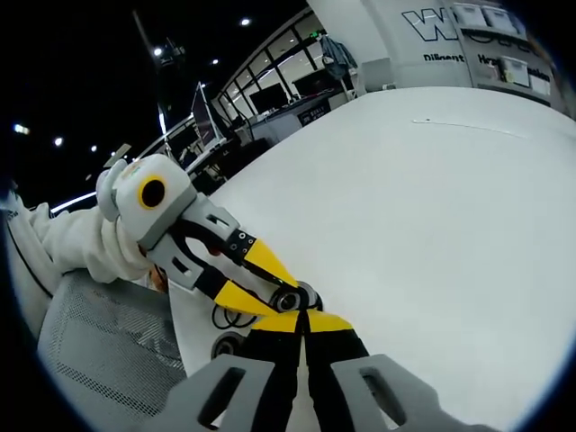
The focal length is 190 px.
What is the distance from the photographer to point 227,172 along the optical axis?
121.05 inches

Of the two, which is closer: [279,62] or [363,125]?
[363,125]

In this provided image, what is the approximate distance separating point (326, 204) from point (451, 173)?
0.568 feet

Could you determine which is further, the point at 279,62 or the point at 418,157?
the point at 279,62

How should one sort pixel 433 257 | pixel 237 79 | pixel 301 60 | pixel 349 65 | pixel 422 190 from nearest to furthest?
pixel 433 257, pixel 422 190, pixel 349 65, pixel 301 60, pixel 237 79

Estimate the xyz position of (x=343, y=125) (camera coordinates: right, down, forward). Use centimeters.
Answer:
(13.5, -27.6, 49.1)

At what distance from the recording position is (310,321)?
90 millimetres

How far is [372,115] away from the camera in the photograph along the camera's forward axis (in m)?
0.469

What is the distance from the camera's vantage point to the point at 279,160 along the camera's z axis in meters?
0.485

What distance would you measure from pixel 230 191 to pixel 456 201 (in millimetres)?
481

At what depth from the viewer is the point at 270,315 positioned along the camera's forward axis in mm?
125

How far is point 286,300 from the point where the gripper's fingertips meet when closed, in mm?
17

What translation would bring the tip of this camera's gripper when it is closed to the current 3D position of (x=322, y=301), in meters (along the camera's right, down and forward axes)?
(0.017, 0.004, 0.021)

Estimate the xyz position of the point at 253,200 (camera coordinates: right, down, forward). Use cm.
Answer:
(-8.4, -4.1, 36.3)

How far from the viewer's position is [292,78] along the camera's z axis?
120.34 inches

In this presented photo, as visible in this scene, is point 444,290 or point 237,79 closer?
point 444,290

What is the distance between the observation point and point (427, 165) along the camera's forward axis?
20.6 centimetres

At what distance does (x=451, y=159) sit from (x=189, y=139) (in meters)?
3.631

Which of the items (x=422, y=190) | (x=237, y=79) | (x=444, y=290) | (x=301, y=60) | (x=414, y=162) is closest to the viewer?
(x=444, y=290)

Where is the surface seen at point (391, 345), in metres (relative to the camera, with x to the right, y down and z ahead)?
(0.062, 0.081, 0.095)

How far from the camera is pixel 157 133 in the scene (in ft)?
12.435

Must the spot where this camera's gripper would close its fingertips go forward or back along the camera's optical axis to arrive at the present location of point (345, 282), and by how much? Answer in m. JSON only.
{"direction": "forward", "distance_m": 0.025}

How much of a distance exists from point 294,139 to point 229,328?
0.570m

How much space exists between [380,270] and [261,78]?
4.785 metres

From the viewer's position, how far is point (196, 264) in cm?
13.7

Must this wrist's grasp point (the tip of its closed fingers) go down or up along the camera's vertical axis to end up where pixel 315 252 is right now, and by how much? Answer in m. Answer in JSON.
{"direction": "up", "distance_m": 0.030}

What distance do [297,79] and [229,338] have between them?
11.451 ft
